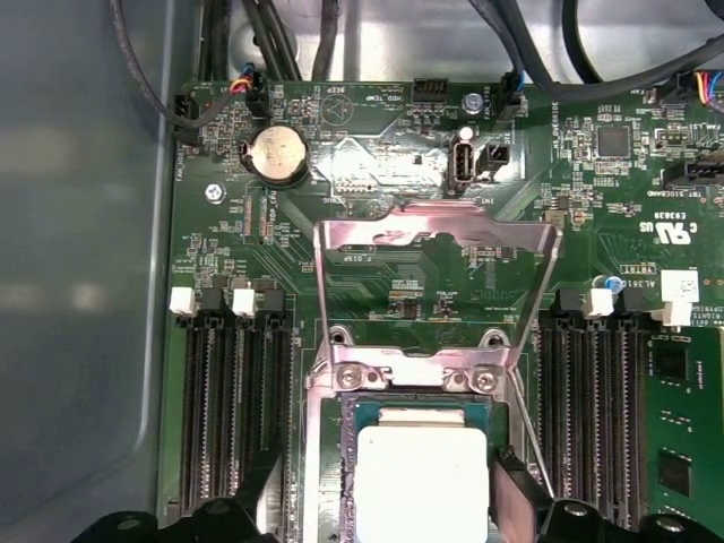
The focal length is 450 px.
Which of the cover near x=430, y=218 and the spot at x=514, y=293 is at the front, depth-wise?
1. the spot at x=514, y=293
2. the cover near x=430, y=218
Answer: 2
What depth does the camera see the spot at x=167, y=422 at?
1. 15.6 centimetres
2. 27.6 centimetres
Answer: 1
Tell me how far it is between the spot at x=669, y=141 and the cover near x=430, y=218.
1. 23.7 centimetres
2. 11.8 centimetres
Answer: 2
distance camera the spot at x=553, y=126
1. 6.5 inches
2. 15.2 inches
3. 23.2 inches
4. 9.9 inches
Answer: 1
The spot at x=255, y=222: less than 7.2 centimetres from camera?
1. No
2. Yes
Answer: 1
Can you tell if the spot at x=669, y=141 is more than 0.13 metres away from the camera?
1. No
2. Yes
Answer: 2
